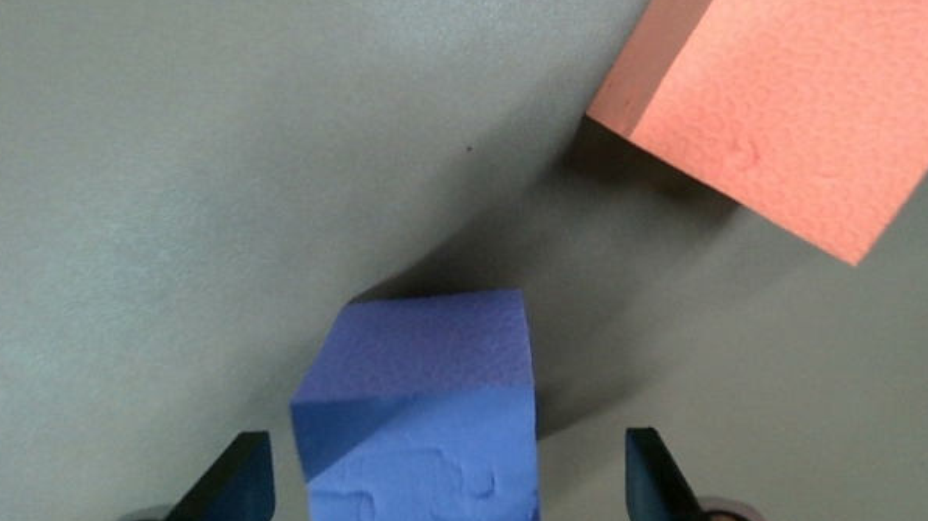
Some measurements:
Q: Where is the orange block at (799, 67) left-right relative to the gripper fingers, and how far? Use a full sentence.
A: Centering the tool tip on the orange block at (799, 67) calls for a sideways translation of 7.2 cm right.
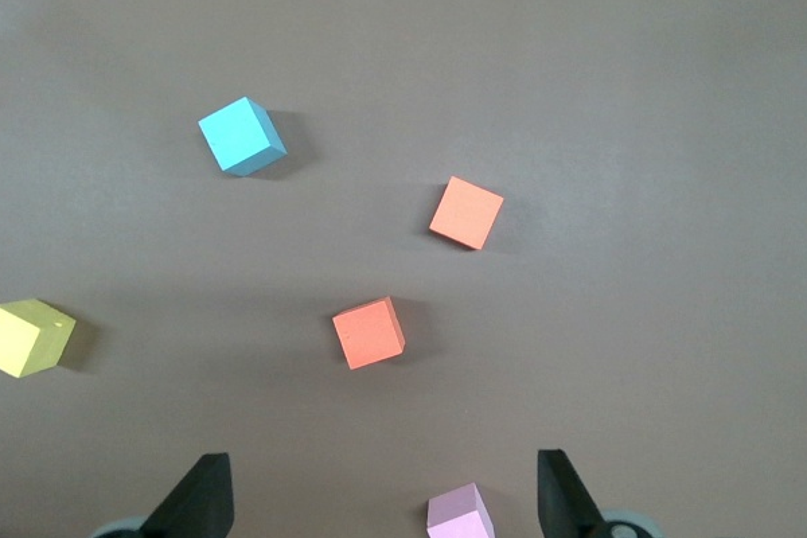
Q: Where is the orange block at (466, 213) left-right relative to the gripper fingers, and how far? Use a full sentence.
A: Centering the tool tip on the orange block at (466, 213) calls for a sideways translation of 6.2 cm right.
